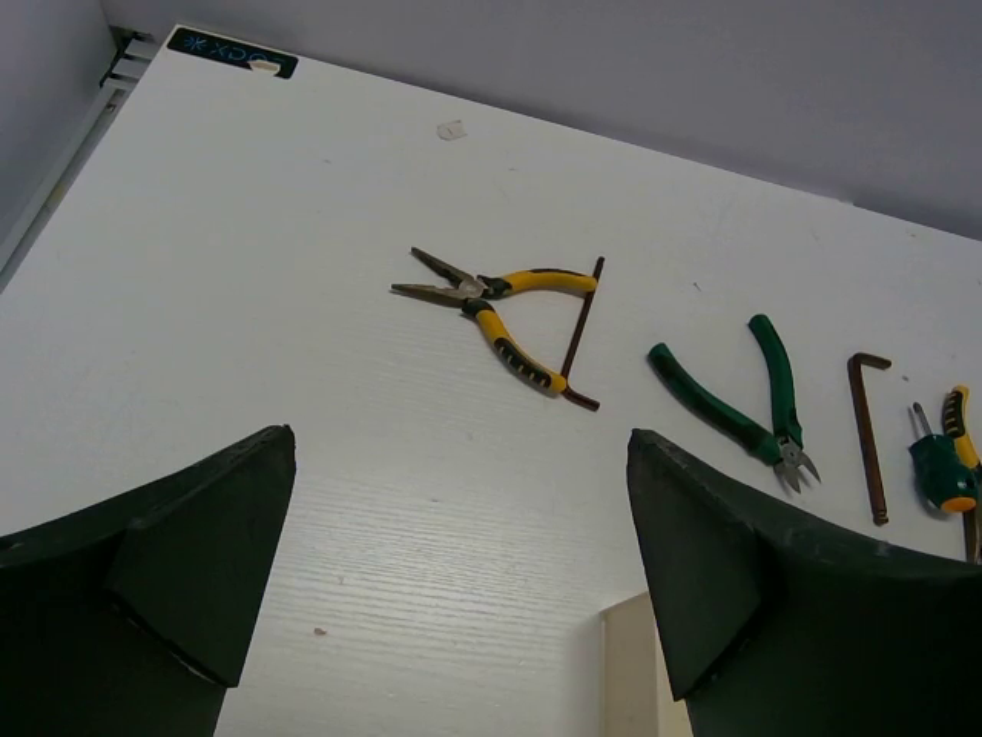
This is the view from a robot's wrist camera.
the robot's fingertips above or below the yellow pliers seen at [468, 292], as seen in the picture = below
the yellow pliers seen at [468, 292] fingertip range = 12.8 inches
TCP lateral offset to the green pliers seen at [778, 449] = 9.0 inches right
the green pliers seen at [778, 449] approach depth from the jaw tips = 6.4 inches
